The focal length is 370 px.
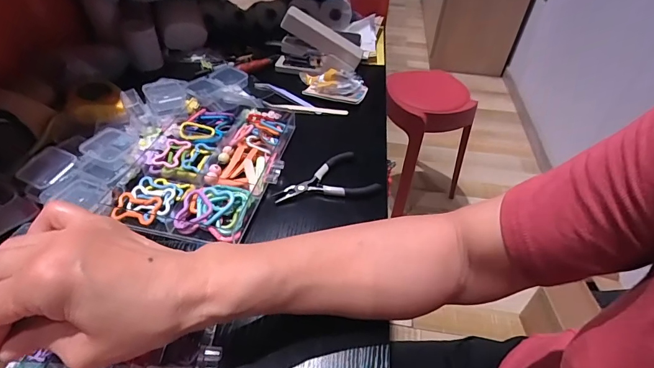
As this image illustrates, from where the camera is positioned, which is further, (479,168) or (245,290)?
(479,168)

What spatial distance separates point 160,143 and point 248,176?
0.131 meters

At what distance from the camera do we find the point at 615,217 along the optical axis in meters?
0.237

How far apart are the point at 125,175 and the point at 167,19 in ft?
1.028

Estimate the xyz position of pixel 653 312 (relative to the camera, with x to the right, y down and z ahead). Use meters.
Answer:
(0.195, 0.077, 0.225)

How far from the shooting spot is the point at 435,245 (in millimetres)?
297

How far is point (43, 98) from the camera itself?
44.0 cm

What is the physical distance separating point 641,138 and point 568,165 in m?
0.050

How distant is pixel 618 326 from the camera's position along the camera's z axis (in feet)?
0.820

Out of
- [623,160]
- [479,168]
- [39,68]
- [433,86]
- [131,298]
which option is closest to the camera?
[131,298]

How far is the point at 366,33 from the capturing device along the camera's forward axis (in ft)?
2.105

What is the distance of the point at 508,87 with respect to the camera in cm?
190.9

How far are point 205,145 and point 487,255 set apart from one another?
32.8cm

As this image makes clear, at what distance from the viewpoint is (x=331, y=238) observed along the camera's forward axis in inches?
11.68

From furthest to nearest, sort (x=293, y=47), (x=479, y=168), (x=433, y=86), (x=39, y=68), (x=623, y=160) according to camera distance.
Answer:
(x=479, y=168)
(x=433, y=86)
(x=293, y=47)
(x=39, y=68)
(x=623, y=160)

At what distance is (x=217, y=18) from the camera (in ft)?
2.188

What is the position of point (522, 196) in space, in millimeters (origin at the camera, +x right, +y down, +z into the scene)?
(148, 9, 283)

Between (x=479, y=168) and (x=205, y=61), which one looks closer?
(x=205, y=61)

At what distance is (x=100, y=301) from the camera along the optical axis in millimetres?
201

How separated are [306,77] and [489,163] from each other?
47.48 inches

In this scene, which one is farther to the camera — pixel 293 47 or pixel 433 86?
pixel 433 86

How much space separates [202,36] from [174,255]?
19.23 inches

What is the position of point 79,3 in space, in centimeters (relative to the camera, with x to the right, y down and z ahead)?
(-36.4, -26.6, 55.0)
